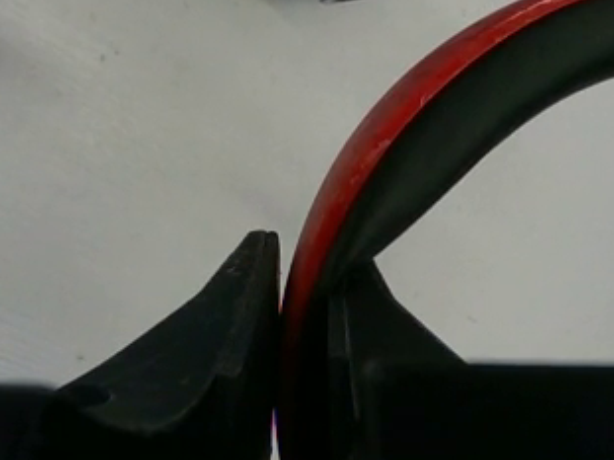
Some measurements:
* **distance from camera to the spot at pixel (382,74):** 45.0 centimeters
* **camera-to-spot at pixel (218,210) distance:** 39.8 centimeters
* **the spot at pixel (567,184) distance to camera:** 58.7 centimeters
